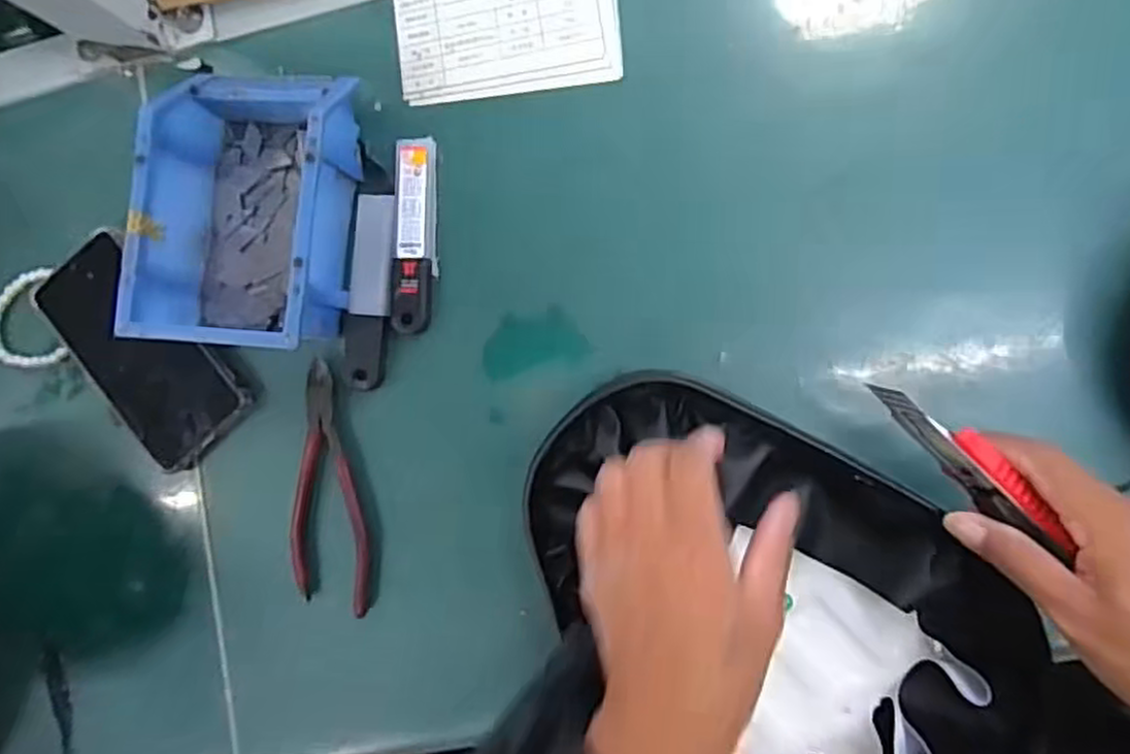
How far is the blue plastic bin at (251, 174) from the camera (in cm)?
47.6
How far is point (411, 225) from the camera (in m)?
0.488
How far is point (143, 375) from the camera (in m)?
0.499
